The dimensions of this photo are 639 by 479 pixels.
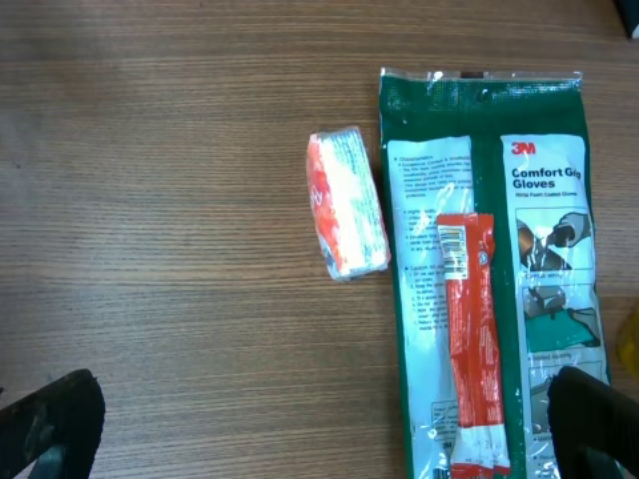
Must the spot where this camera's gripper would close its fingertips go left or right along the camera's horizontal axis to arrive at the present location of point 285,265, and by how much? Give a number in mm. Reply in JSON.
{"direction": "left", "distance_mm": 21}

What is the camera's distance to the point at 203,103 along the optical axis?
0.263m

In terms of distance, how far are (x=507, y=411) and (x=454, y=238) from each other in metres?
0.102

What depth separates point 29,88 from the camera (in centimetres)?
25.4

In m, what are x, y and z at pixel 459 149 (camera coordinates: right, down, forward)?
(0.086, -0.055, 0.262)

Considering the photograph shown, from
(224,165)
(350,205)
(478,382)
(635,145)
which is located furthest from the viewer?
(635,145)

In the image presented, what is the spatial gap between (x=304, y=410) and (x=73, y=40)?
0.258m

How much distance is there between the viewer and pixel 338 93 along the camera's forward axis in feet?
0.889

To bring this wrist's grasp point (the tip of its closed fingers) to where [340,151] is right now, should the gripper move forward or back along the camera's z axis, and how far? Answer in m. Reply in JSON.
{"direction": "forward", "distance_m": 0.119}

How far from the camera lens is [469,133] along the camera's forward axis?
0.265 m

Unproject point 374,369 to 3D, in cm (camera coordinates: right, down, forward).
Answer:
(3.3, 7.7, 25.7)

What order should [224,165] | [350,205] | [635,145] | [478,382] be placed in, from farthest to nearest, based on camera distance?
1. [635,145]
2. [224,165]
3. [478,382]
4. [350,205]

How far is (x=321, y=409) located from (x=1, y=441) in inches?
8.00

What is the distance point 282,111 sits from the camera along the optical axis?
0.267m

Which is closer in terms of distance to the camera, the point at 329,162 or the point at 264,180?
the point at 329,162

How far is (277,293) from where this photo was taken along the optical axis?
0.256 m

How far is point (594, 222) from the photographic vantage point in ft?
0.914

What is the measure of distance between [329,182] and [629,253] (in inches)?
8.43

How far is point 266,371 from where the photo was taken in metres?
0.251

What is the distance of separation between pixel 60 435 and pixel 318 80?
240 mm

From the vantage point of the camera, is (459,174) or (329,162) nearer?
(329,162)

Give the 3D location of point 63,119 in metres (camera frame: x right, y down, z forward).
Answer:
(-0.150, -0.071, 0.254)

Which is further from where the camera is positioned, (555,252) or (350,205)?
(555,252)

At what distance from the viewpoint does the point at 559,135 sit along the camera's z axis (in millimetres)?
269

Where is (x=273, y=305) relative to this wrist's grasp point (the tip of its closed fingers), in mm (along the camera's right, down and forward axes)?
(-28, 5, 160)

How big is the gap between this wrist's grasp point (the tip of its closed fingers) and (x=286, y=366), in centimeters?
16.3

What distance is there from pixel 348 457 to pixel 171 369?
114 mm
